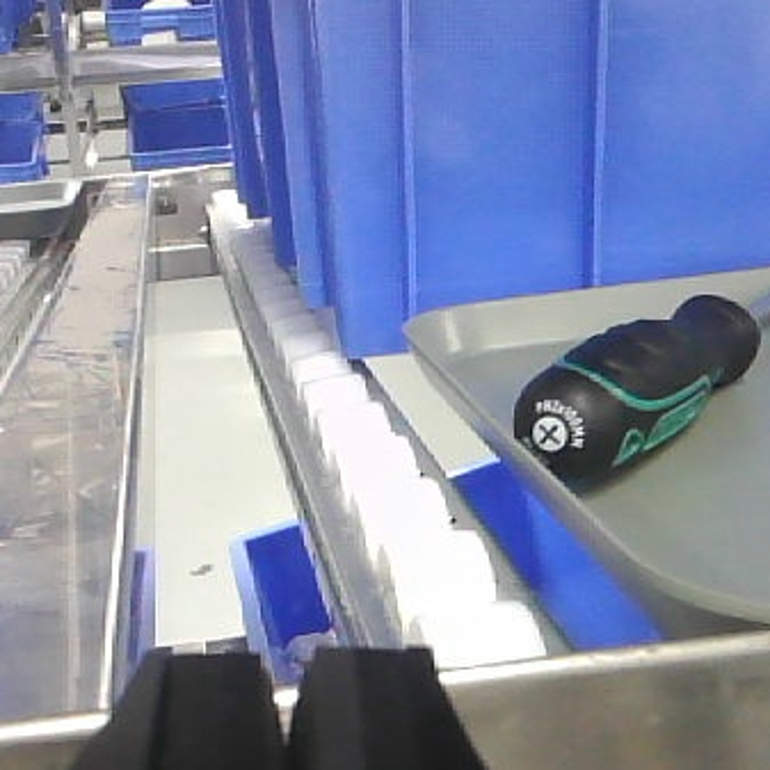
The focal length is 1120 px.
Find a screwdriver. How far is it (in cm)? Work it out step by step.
Pixel: (638, 382)
Endpoints: (641, 319), (698, 415)
Size in the image = sqrt((698 - 641)^2 + (415 - 319)^2) = 112 px
True size ≈ 2.8 cm
Depth = focal length * true size / size in the image = 1120 * 2.8 / 112 = 28.0 cm
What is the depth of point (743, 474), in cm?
27.3
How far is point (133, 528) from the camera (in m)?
0.286
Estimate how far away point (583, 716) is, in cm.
12.6
